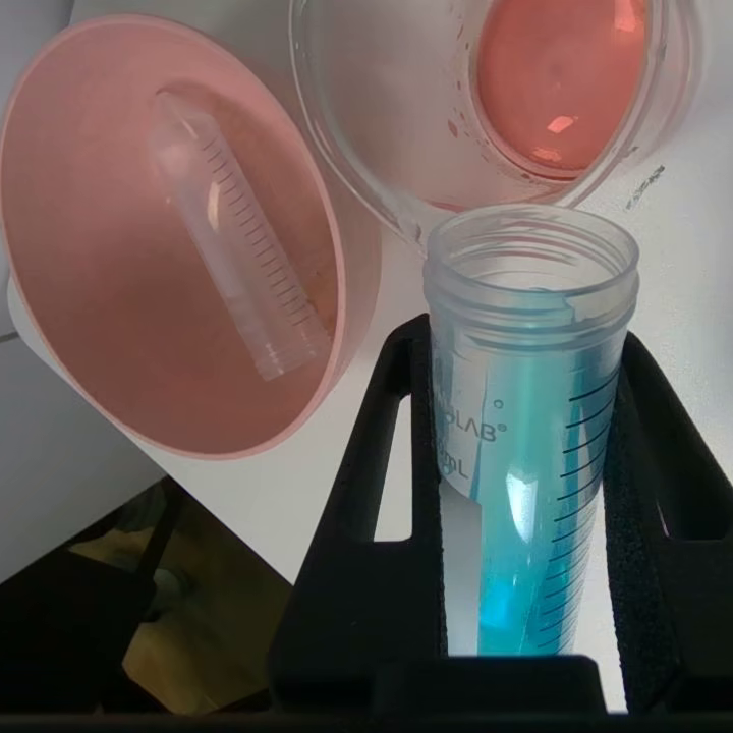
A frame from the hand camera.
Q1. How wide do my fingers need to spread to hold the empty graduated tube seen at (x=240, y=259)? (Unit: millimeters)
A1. It's about 28 millimeters across.

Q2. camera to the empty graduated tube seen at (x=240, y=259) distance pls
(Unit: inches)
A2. Maybe 9.9 inches.

